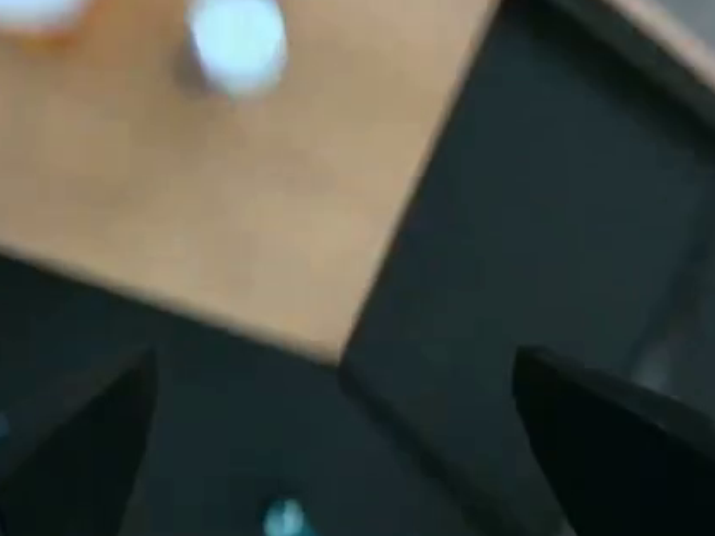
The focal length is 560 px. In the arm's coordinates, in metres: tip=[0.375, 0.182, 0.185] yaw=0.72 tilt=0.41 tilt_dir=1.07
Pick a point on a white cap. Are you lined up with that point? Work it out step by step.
White cap: pixel (235, 16)
Where the gripper would land: (189, 255)
Offset right in the picture ≈ 0.001 m
Offset up in the picture ≈ 0.079 m
Picture right, in the arm's axes = (cos(yaw), sin(yaw)) = (cos(0.72), sin(0.72)) = (0.752, 0.659)
Picture up, in the arm's axes = (-sin(yaw), cos(yaw)) = (-0.659, 0.752)
Move = offset right * picture right + offset up * picture up = 0.001 * (0.752, 0.659) + 0.079 * (-0.659, 0.752) = (-0.051, 0.060) m
Target = tip + move = (0.375, 0.182) + (-0.051, 0.060) = (0.324, 0.242) m
Distance to move = sqrt((-0.051)^2 + 0.060^2) = 0.079 m
Lined up (within 0.02 m)? 0.079 >= 0.02, so no
